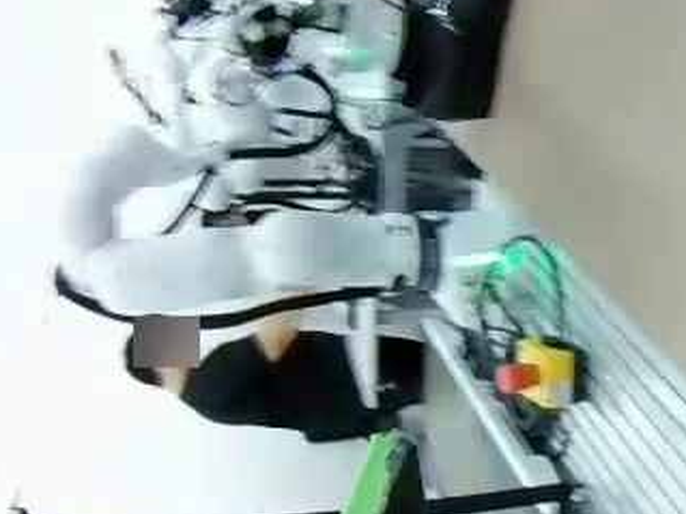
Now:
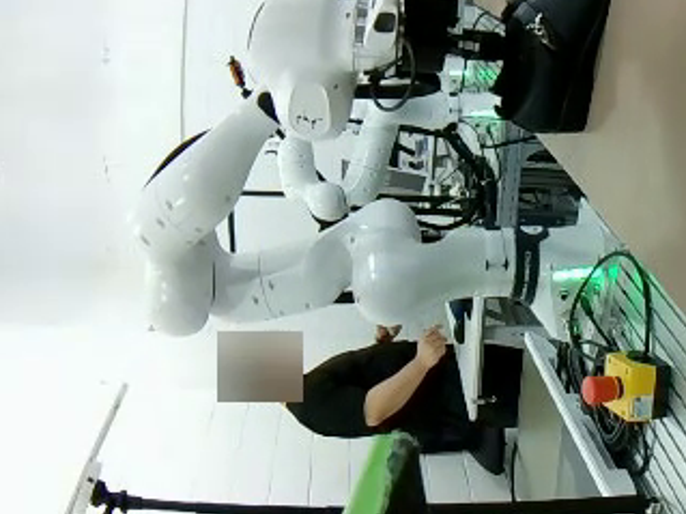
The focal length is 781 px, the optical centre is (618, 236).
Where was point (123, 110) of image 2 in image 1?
[1, 106]
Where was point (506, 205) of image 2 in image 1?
[395, 187]
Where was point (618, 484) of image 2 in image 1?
[541, 473]
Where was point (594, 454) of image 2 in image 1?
[512, 442]
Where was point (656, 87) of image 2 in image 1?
[572, 75]
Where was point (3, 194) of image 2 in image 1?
out of view
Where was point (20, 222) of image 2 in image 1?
out of view
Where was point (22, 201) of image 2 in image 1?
out of view
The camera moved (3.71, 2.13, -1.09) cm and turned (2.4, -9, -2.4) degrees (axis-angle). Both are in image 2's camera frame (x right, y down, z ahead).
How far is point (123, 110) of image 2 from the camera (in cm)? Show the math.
Match in image 1: (1, 106)
Lens distortion: too large to triangulate
Estimated depth ~ 387.9 cm
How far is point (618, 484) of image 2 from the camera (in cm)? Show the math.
Match in image 1: (541, 473)
Lens distortion: too large to triangulate
Estimated depth ~ 104.9 cm
